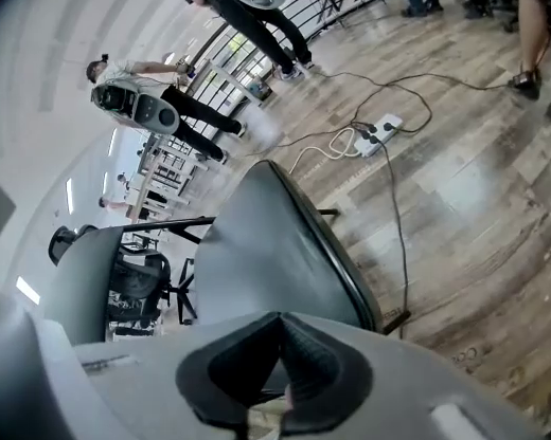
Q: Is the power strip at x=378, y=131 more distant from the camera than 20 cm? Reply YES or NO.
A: YES
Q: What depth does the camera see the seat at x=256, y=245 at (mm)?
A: 233
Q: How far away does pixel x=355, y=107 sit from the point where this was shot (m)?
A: 0.698
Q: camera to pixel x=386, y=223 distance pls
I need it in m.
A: 0.456
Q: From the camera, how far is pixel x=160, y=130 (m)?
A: 1.177
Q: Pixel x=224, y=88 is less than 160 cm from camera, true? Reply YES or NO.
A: NO
